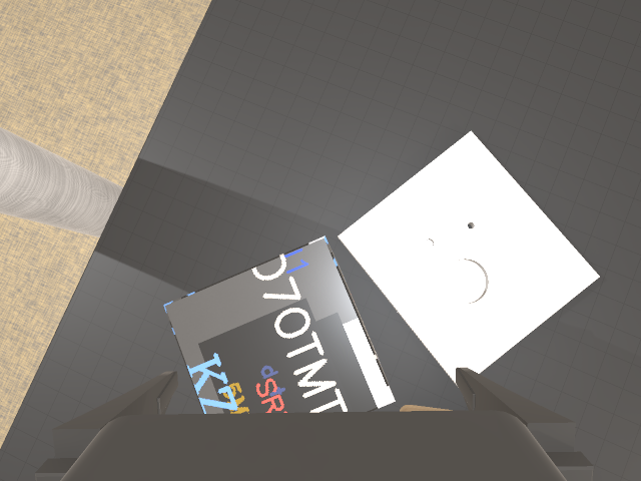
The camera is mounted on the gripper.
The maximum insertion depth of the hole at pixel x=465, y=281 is 0.8 cm.
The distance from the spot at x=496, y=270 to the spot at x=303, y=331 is 21.2 cm.
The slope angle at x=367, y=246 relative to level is 0 deg.
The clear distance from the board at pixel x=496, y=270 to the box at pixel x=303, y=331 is 1.3 cm.
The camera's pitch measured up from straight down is 8 deg.
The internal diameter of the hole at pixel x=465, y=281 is 3.3 cm.
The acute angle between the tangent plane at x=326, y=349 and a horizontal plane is 0 deg.
